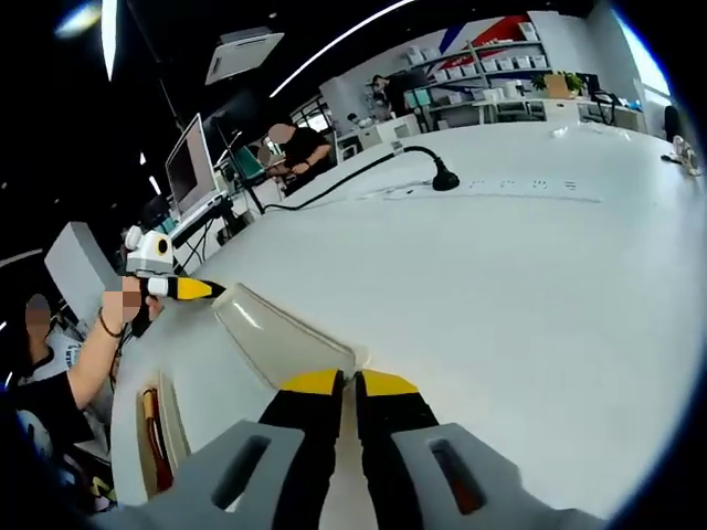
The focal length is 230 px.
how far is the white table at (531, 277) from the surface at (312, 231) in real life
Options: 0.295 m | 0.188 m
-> 0.295 m
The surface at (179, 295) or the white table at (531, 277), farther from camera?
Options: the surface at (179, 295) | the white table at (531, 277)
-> the surface at (179, 295)
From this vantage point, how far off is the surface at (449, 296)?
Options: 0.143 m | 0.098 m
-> 0.143 m
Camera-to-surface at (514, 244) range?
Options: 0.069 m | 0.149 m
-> 0.149 m
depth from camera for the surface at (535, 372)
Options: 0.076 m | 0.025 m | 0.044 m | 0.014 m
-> 0.076 m
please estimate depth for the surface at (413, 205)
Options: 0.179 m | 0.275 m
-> 0.275 m
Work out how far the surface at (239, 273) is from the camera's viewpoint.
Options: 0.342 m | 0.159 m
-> 0.342 m
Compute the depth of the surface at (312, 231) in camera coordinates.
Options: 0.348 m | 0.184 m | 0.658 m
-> 0.348 m
